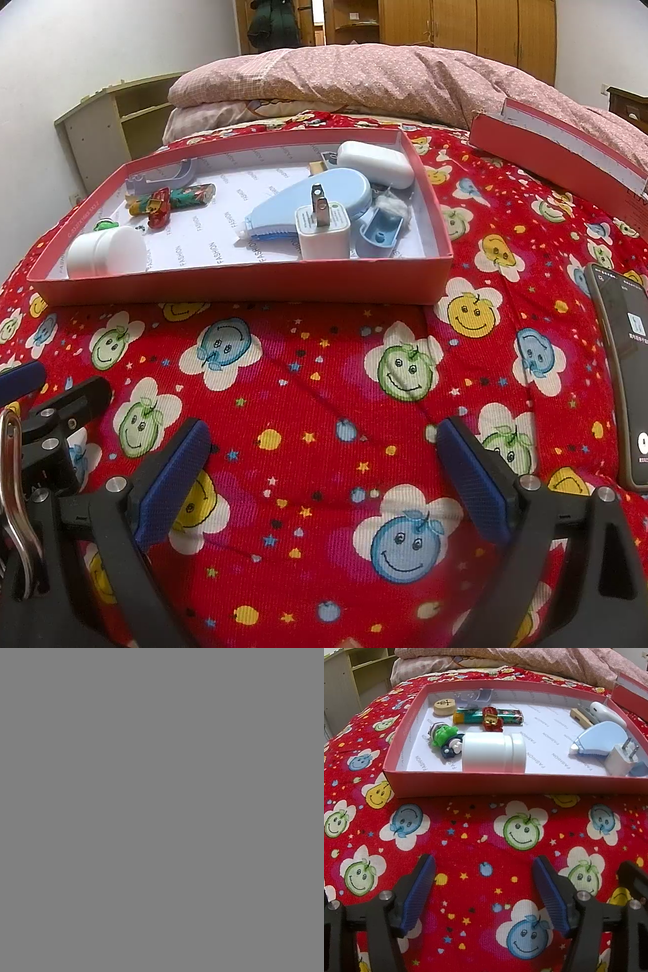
How far away does the green toy near (x=444, y=735) sit from the point where this was shot? Answer in a sentence.
The scene depth at the green toy near (x=444, y=735) is 6.3 inches.

depth check: the white jar near (x=494, y=753) beyond the white plug adapter near (x=622, y=758)?
no

How far does the camera sit from the blue tape dispenser near (x=599, y=743)? Answer in a sentence.
The photo places the blue tape dispenser near (x=599, y=743) at a depth of 6.4 inches.

Estimate depth: point (x=606, y=732). Answer in a sentence.
The depth of point (x=606, y=732) is 6.5 inches.

